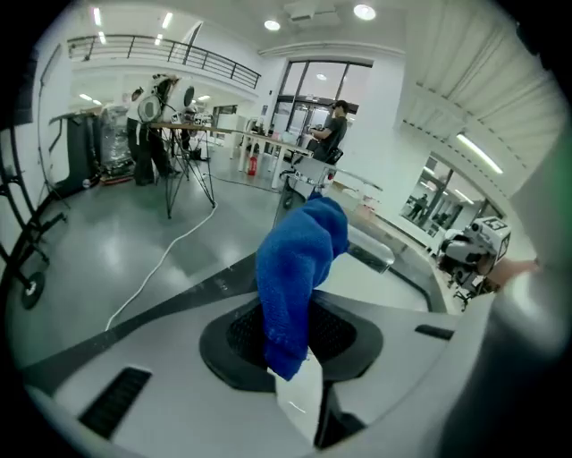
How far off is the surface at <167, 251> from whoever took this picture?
about 0.74 m
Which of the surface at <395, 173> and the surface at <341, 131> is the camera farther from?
the surface at <395, 173>
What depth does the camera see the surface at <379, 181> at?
about 3.43 m
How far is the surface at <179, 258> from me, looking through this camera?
about 0.74 m
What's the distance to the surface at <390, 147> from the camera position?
about 2.95 m
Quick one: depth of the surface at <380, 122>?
about 2.82 m
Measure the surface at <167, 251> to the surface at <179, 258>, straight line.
about 0.11 m
